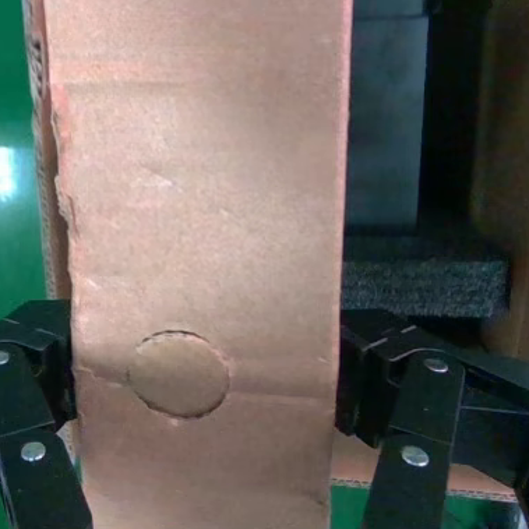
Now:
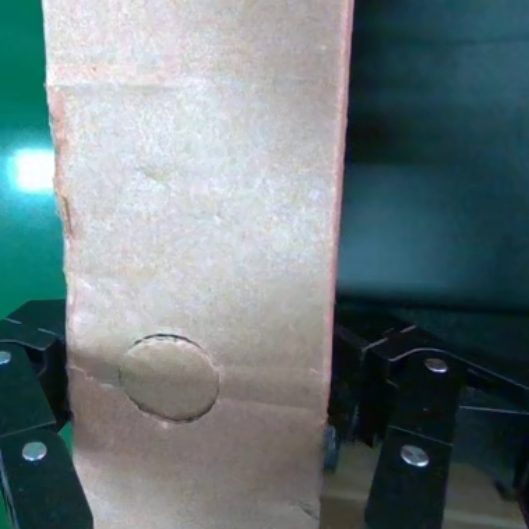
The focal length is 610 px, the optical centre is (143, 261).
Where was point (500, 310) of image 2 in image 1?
[353, 232]
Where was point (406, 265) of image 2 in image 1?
hidden
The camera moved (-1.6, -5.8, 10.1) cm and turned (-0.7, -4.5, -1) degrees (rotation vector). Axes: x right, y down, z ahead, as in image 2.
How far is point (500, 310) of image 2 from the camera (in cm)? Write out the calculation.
In image 1: (353, 232)
Lens distortion: small
With the camera's turn undone = (353, 232) rotated by (0.7, 4.5, 1) degrees = (409, 228)
Shift in x = 409 - 500 = -91 px
Pixels from centre = 409 - 143 = 266 px
Depth = (focal length * move right - pixels from centre * move ahead) / shift = (610 * (-1.6) - 266 * 10.1) / (-91) = (-976 - 2686.6) / (-91) = -3662.6 / (-91) = 40.2 cm
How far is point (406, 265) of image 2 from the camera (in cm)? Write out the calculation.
In image 1: hidden, so can't triangulate
Depth ≈ 40.9 cm
